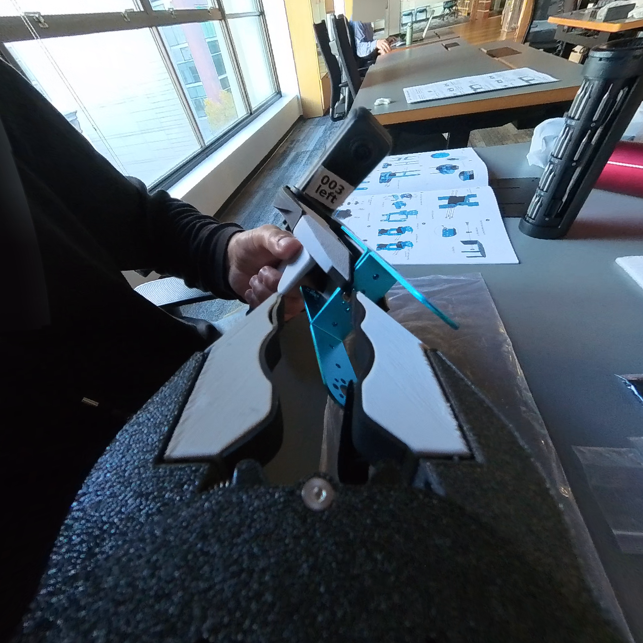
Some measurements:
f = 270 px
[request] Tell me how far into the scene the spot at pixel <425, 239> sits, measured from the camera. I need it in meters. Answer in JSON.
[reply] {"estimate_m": 0.399}
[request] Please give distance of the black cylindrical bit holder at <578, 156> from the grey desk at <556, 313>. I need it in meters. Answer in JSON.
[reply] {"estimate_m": 0.172}
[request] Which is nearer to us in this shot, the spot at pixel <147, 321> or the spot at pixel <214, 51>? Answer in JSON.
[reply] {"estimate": "spot at pixel <147, 321>"}
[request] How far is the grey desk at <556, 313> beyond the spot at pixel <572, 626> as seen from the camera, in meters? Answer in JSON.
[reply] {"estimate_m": 0.241}
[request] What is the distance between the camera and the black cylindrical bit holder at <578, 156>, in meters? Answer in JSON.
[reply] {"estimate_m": 0.290}
